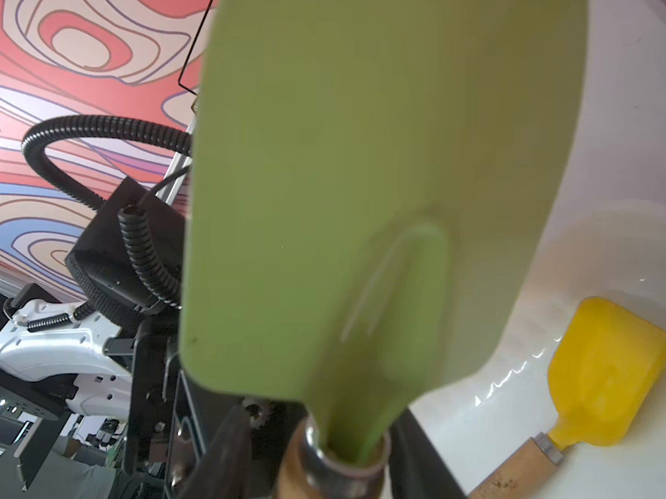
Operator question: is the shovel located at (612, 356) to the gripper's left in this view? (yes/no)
no
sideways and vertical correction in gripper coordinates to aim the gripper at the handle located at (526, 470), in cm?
right 15.0 and down 18.7
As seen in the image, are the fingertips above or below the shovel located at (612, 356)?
below
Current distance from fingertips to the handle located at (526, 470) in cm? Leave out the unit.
26.1
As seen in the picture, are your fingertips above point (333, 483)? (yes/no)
yes
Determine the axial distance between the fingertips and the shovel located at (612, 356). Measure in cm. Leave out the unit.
12.6
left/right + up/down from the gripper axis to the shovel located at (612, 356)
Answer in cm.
right 19.9 and down 10.7
